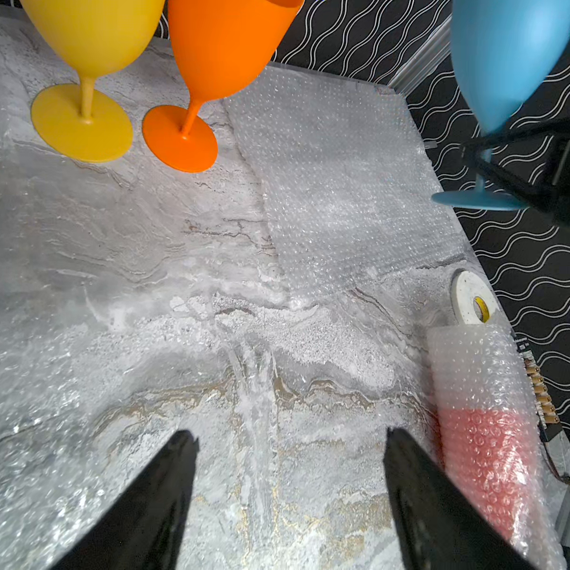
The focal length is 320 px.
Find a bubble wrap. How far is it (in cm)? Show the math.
Position in the image: (346, 173)
Edges: (308, 74), (379, 275)
Apparent size = √((379 - 308)² + (275 - 74)²) = 213 px
True size ≈ 31.2 cm
Depth = focal length × true size / apparent size = 320 × 31.2 / 213 = 46.9 cm
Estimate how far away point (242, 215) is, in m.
0.334
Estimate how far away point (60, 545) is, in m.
0.187
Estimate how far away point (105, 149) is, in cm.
27.8
